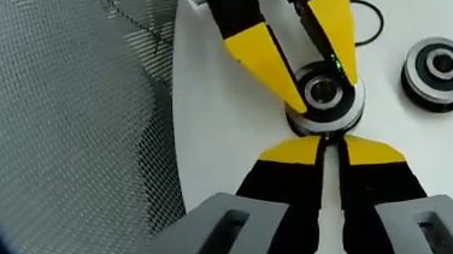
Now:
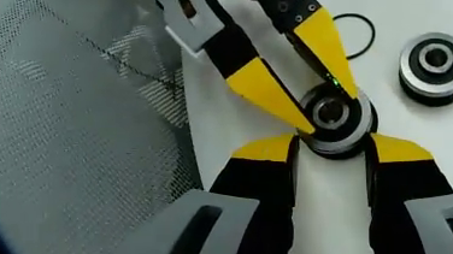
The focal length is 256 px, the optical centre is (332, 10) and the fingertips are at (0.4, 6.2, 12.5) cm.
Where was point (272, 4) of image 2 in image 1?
out of view
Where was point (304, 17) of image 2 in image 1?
out of view
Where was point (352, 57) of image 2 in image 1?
[359, 44]
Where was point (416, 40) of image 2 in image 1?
[426, 41]
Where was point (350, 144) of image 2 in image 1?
[336, 128]
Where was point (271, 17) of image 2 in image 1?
out of view
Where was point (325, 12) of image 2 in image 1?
out of view
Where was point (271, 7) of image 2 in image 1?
out of view
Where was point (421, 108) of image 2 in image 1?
[416, 110]
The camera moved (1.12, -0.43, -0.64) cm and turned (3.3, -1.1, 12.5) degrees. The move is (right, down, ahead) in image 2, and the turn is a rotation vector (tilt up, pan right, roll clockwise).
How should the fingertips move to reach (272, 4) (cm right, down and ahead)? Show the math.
Same point in image 1: out of view, so can't triangulate
Estimated depth ≈ 13.1 cm
Right of the camera = (x - centre x) · depth / focal length = (272 - 332) · 13.1 / 256 = -3.1 cm
Down from the camera = (y - centre y) · depth / focal length = (4 - 10) · 13.1 / 256 = -0.3 cm
Offset = (right, down, depth) - fingertips = (-3.1, -0.3, 13.1) - (0.4, 6.2, 12.5) = (-3.5, -6.5, 0.6) cm
Between the fingers? no
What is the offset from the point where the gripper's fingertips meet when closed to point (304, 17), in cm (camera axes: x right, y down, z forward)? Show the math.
Same point in image 1: out of view, so can't triangulate
Estimated depth ≈ 13.1 cm
Right of the camera = (x - centre x) · depth / focal length = (304 - 332) · 13.1 / 256 = -1.4 cm
Down from the camera = (y - centre y) · depth / focal length = (17 - 10) · 13.1 / 256 = 0.4 cm
Offset = (right, down, depth) - fingertips = (-1.4, 0.4, 13.1) - (0.4, 6.2, 12.5) = (-1.8, -5.8, 0.6) cm
Between the fingers? no
